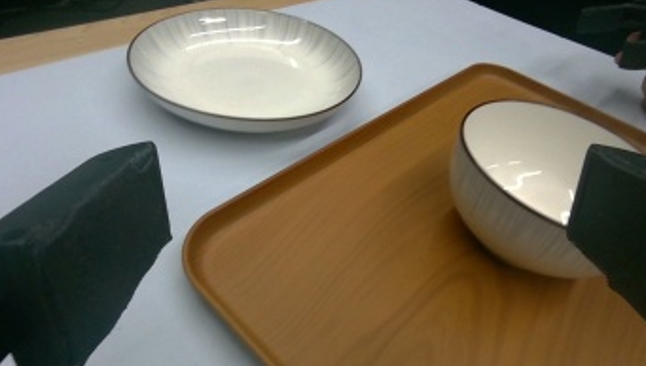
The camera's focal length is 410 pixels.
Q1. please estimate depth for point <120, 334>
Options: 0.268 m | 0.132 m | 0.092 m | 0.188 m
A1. 0.188 m

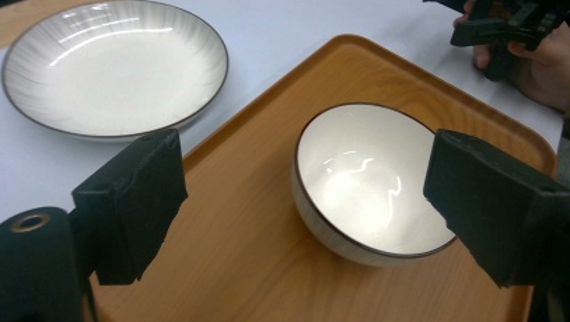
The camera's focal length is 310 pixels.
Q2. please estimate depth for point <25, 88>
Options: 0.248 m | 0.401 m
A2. 0.248 m

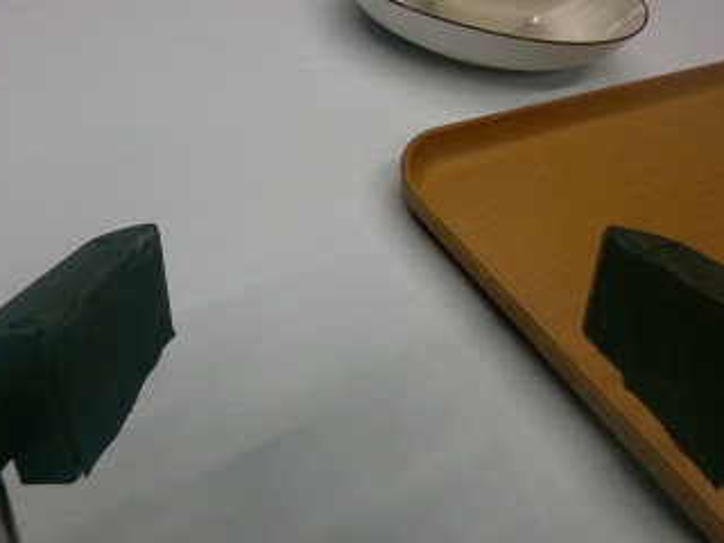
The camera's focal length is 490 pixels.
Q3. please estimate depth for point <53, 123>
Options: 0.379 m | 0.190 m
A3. 0.190 m

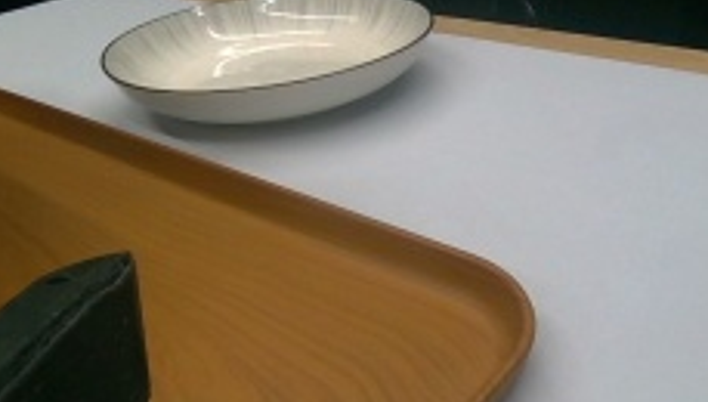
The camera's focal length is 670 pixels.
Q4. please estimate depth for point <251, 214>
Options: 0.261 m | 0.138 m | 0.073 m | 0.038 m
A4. 0.261 m

